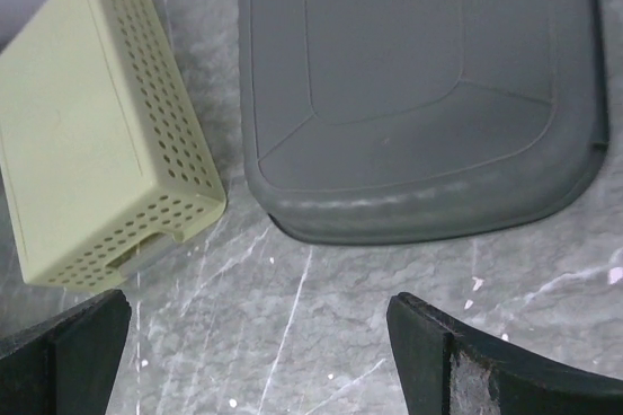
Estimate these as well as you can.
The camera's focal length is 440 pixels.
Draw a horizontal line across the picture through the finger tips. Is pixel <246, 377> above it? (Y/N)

N.

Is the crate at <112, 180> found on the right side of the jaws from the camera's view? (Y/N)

N

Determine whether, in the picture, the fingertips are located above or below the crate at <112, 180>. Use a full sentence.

In the picture, the fingertips are below the crate at <112, 180>.

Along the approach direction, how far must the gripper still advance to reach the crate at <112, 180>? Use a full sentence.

In the pointing direction, the distance still to close between the jaws and the crate at <112, 180> is 19.9 centimeters.

